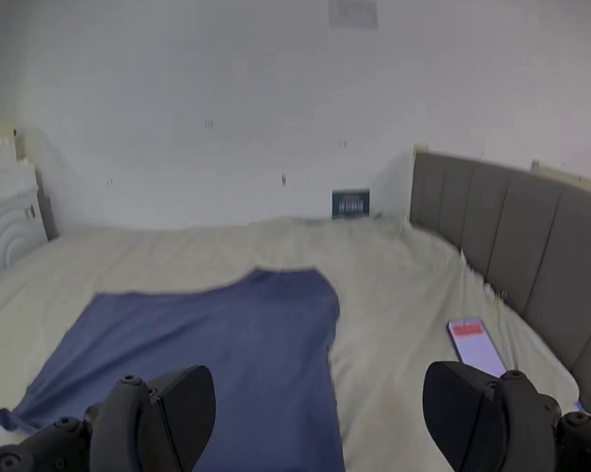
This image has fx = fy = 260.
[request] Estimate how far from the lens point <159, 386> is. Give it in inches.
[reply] Roughly 2.9 inches.
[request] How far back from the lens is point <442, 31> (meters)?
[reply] It's about 0.888 meters away.
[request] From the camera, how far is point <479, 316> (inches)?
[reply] 17.2 inches or so.
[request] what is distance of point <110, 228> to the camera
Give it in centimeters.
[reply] It's about 127.5 centimeters away.
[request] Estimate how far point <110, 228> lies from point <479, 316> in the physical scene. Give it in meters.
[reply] 1.669 meters or so.
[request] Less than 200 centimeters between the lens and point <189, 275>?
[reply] yep
